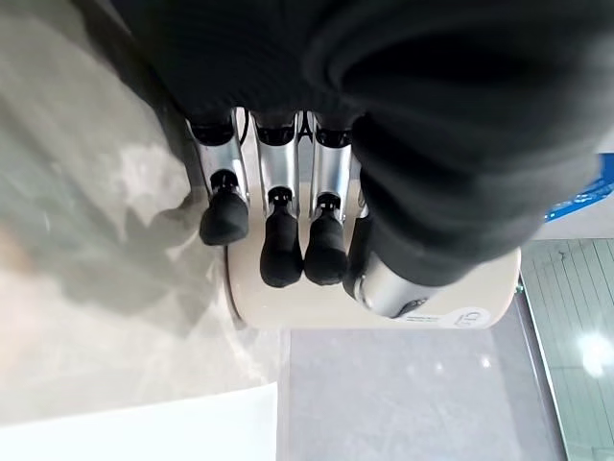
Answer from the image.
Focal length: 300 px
farther item, the spot at (78, 203) vs the spot at (173, 292): The spot at (173, 292)
relative depth the spot at (182, 319) wrt the spot at (198, 36): 5.7 cm
nearer to lens (the spot at (209, 399) / the spot at (193, 34)): The spot at (193, 34)
the spot at (51, 213) observed depth: 6.4 cm
